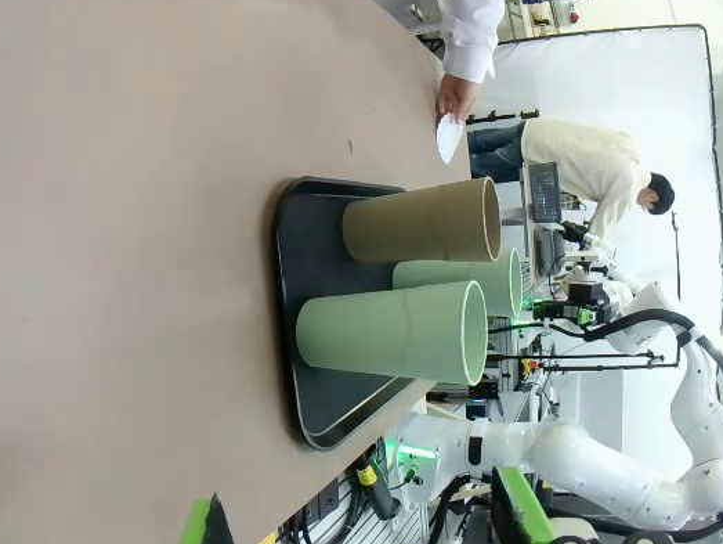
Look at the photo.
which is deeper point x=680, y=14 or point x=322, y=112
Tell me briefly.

Measured from the camera, the farther of point x=680, y=14 and point x=322, y=112 is point x=680, y=14.

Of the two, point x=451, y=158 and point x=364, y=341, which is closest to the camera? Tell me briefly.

Looking at point x=451, y=158 and point x=364, y=341, the camera sits closer to point x=364, y=341.

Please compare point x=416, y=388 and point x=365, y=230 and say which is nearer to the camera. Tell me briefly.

In the depth comparison of point x=416, y=388 and point x=365, y=230, the closer one is point x=365, y=230.

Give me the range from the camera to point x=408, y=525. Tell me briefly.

Point x=408, y=525 appears at a camera distance of 100.2 centimeters.

